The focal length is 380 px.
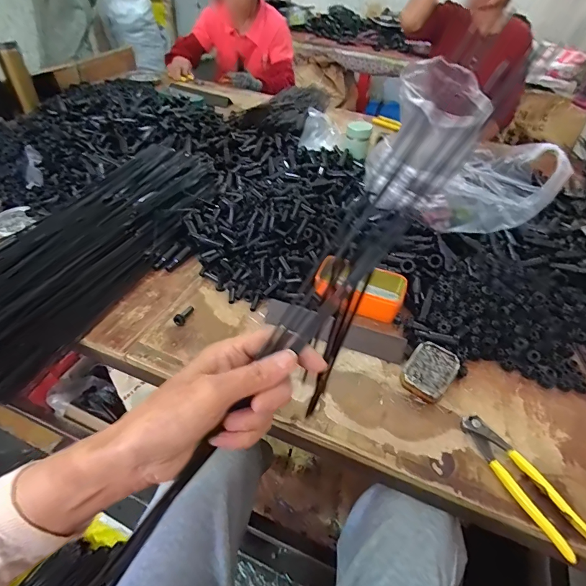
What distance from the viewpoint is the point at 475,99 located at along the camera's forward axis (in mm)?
638

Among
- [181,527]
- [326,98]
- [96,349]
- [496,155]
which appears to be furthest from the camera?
[326,98]

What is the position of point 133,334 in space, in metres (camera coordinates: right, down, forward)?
(-0.245, 0.063, 0.580)

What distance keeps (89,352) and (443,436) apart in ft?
1.698

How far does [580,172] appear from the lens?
1008mm

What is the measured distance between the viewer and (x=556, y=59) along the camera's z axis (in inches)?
66.73

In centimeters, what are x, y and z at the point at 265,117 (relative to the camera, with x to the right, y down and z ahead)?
(-7.7, -50.5, 108.1)

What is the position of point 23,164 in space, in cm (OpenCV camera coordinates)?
(-59.3, -28.4, 83.0)

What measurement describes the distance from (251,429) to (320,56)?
2429 mm

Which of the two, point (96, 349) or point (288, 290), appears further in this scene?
point (288, 290)

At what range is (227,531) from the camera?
47.0 centimetres

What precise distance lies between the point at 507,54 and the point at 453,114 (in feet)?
2.951

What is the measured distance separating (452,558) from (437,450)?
4.76 inches

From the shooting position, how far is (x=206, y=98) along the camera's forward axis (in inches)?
46.98

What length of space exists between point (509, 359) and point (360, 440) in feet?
0.883

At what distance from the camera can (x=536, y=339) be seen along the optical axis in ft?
1.868

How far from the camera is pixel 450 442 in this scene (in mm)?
476

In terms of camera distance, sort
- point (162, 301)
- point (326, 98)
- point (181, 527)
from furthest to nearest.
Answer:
point (326, 98) → point (162, 301) → point (181, 527)

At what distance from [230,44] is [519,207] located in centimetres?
137.9

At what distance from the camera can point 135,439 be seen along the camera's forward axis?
9.06 inches

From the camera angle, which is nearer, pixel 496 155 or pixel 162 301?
pixel 162 301

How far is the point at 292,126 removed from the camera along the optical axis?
1.048 meters
